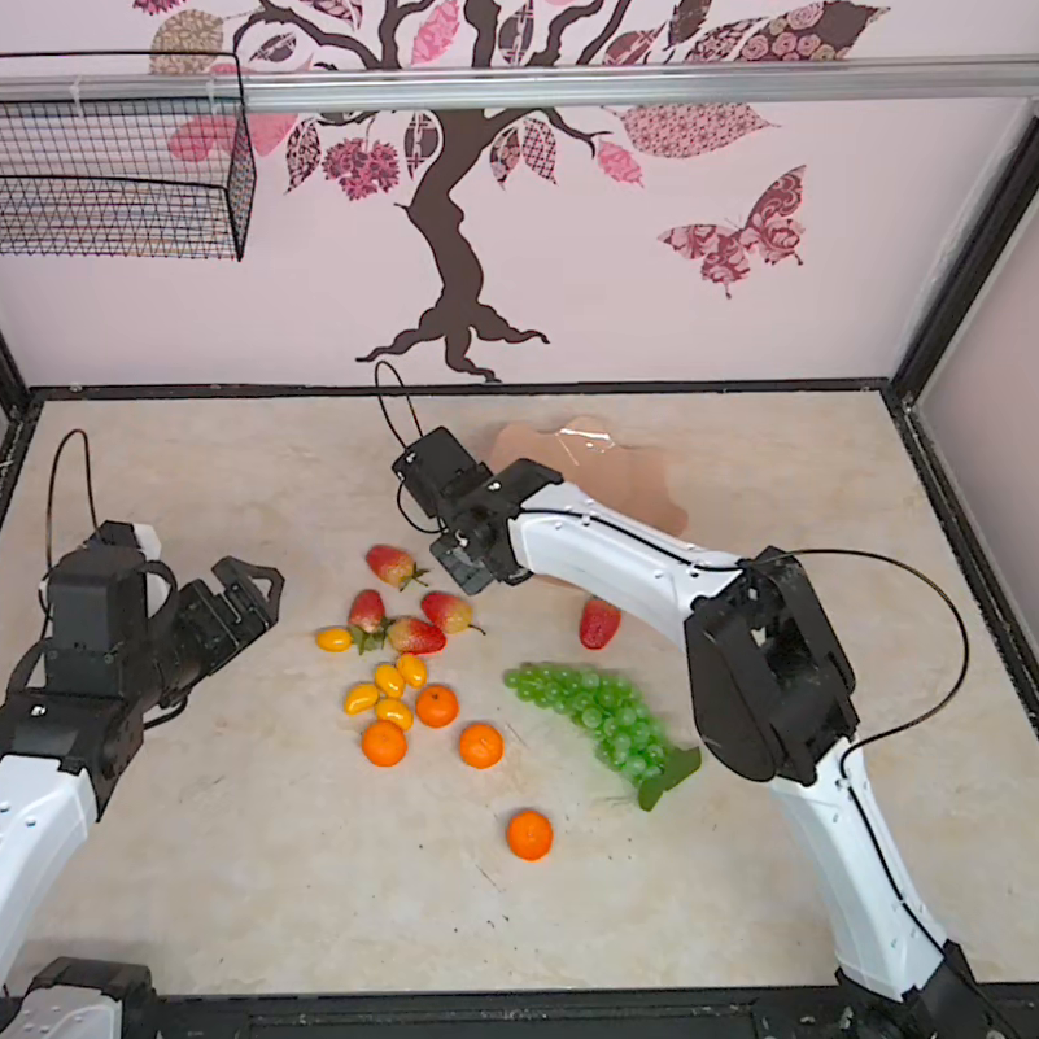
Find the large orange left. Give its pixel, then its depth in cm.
(383, 742), 90.4 cm
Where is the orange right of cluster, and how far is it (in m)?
(481, 746), 0.897 m
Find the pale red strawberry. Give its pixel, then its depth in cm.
(413, 634), 97.9 cm
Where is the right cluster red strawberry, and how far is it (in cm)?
(453, 615), 98.9 cm
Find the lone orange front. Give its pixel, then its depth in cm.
(529, 833), 84.3 cm
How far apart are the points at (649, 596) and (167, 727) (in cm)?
37.4
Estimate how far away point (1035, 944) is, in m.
0.817
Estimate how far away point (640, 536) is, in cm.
66.0
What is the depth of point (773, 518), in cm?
111.0
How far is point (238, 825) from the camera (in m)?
0.883
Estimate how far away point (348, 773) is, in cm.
91.2
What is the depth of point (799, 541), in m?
1.089
